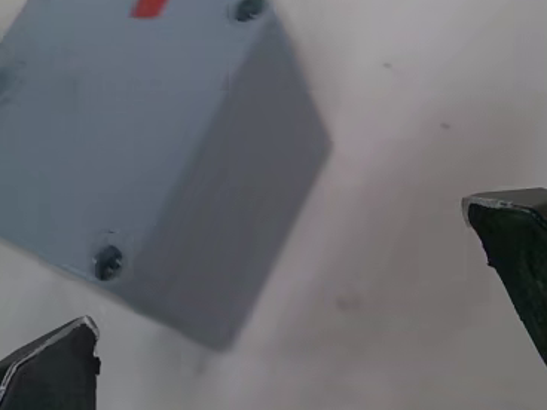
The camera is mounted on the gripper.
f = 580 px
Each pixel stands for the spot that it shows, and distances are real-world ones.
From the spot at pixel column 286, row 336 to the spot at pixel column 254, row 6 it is 0.076 m.
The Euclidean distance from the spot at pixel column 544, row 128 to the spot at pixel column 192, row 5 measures 0.093 m.
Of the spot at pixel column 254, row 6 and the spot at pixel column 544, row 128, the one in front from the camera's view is the spot at pixel column 254, row 6.
